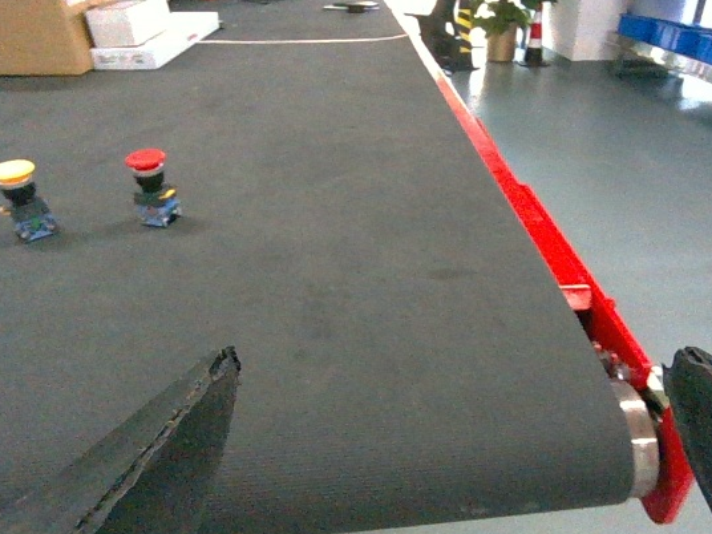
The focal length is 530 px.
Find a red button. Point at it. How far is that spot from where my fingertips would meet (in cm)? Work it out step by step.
Where the fingertips would meet: pixel (448, 364), depth ≈ 10.1 cm
Red button: pixel (145, 158), depth ≈ 54.5 cm
Forward = object depth − fingertip depth = 54.5 − 10.1 = 44.4 cm
Right of the fingertips ≈ -27.1 cm
Down from the fingertips ≈ -11.1 cm
Total distance = √(forward² + right² + down²) = √(44.4² + (-27.1)² + (-11.1)²) = 53.2 cm
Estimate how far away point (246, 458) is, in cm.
34.4
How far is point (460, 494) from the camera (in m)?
0.353
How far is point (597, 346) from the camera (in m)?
0.481
